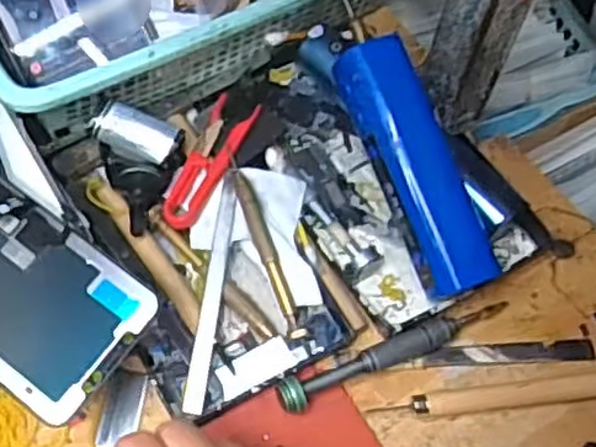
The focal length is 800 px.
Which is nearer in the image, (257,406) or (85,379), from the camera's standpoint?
(85,379)

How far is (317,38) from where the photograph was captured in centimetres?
46.6

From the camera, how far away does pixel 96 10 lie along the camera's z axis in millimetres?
420

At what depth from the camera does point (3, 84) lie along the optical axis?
0.385 metres

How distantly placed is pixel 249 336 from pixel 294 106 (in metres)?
0.144

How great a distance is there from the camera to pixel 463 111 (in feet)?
1.516

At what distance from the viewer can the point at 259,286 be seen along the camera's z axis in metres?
0.417

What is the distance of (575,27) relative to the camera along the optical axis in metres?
0.661

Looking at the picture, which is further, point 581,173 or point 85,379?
point 581,173

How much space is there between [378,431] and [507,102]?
308 millimetres

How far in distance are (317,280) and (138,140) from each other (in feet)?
0.380

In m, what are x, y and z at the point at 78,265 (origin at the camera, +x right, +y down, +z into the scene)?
(-0.099, 0.019, 0.354)

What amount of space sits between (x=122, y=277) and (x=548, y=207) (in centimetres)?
23.9

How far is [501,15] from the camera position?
15.84 inches

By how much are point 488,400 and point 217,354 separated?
0.133 meters

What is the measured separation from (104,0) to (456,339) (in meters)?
0.254

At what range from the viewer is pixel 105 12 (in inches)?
16.56

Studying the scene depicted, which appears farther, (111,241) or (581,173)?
(581,173)

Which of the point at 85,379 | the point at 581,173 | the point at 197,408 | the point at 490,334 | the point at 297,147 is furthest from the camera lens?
the point at 581,173

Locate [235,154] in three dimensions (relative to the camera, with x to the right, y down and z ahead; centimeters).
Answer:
(-3.3, -3.7, 42.8)

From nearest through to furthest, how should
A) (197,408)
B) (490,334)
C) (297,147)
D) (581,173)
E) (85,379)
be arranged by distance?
(85,379)
(197,408)
(490,334)
(297,147)
(581,173)

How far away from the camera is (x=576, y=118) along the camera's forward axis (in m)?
0.597

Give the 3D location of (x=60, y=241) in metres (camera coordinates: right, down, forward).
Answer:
(-0.108, 0.008, 0.358)
